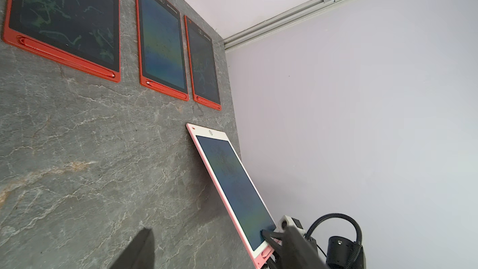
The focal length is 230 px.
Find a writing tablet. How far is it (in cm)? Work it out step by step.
Pixel: (200, 41)
Endpoints: (196, 24), (207, 106)
Span in the image = sqrt((207 - 196)**2 + (106 - 24)**2) = 83 px
Physical span ~ 22.3 cm
Depth = focal length * physical span / span in the image = 230 * 22.3 / 83 = 61.8 cm
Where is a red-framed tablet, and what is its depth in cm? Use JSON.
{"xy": [63, 12], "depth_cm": 29.7}
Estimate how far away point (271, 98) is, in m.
0.78
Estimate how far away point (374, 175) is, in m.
0.62
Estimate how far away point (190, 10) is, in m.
0.64
